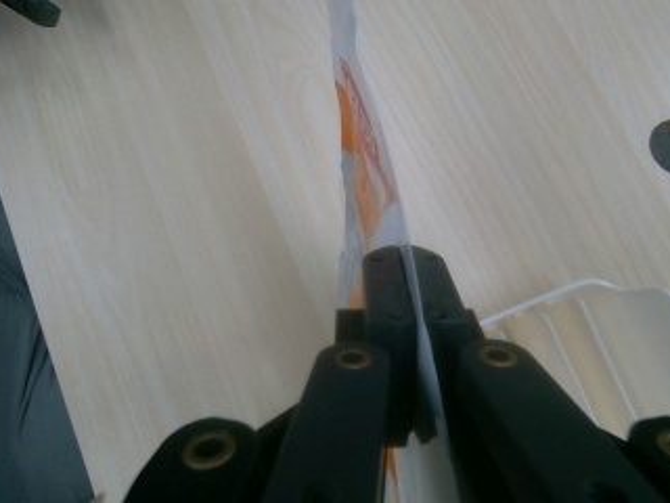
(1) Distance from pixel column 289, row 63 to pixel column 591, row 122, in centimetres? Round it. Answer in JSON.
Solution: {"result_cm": 25}
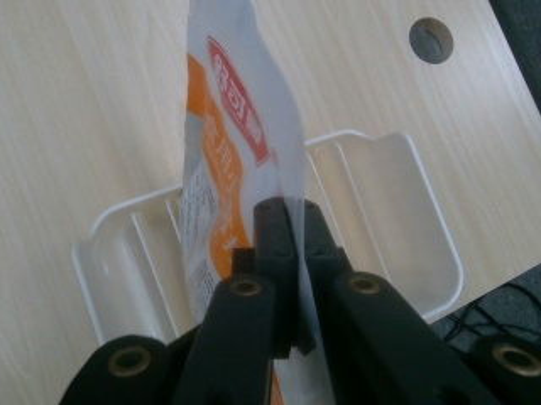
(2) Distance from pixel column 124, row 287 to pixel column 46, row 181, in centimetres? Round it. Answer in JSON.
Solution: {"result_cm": 11}
